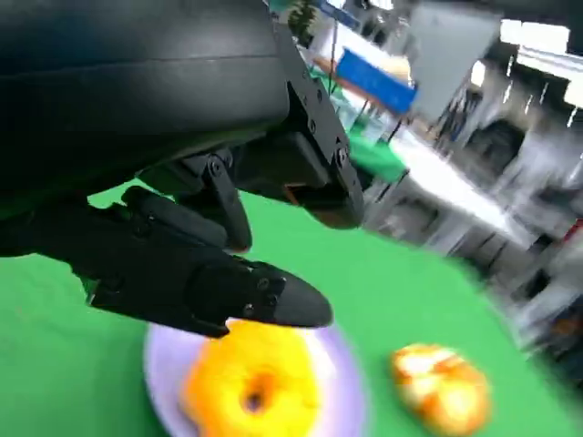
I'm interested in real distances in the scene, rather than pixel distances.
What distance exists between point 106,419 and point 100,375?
3.2 centimetres

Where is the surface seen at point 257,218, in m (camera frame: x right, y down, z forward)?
(-0.058, -0.001, 0.534)

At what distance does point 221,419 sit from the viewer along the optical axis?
23.4 centimetres

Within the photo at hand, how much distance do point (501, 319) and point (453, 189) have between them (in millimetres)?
674

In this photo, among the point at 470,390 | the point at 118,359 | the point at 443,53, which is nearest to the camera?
the point at 118,359

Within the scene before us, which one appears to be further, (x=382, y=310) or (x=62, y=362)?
(x=382, y=310)

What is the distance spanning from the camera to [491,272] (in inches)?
132.72

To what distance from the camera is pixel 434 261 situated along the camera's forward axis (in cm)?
75.0

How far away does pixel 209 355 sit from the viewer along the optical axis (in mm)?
260

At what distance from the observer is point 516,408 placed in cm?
46.6

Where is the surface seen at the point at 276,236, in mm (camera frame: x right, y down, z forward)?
(-29, 24, 523)

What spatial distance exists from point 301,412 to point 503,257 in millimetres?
3638

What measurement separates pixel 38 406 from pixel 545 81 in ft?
14.416

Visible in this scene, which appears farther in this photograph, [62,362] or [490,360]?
[490,360]

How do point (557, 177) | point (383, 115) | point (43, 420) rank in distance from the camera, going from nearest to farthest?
point (43, 420)
point (383, 115)
point (557, 177)

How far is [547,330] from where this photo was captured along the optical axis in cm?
234.7

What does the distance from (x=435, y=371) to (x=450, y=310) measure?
252 millimetres

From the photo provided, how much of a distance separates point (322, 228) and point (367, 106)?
54.8 cm

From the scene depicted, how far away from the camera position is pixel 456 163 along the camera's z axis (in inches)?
141.80

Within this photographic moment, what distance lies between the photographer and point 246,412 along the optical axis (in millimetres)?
248

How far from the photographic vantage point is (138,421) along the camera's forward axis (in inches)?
9.41

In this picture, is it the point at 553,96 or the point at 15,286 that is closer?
the point at 15,286

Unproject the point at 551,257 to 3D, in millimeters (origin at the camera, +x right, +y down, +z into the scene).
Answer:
(1724, 253, 2400)
